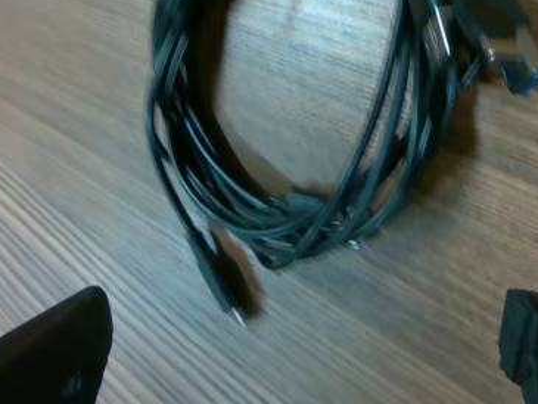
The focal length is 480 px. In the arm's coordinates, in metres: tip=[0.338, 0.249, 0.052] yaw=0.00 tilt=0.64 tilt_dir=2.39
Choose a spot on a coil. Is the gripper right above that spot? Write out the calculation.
Coil: at (319, 80)
Where the gripper would land: (410, 247)
Gap right in the image ~ -0.033 m
Gap up in the image ~ 0.054 m
Image right, in the arm's axes = (cos(yaw), sin(yaw)) = (cos(0.00), sin(0.00)) = (1.000, 0.000)
Image up, in the arm's axes = (-sin(yaw), cos(yaw)) = (0.000, 1.000)
Move = gap right * image right + gap up * image up = -0.033 * (1.000, 0.000) + 0.054 * (0.000, 1.000) = (-0.033, 0.054) m
New position = tip + move = (0.338, 0.249) + (-0.033, 0.054) = (0.305, 0.303) m
Distance to move = sqrt((-0.033)**2 + 0.054**2) = 0.063 m
Lined up (within 0.02 m)? 0.063 >= 0.02, so no
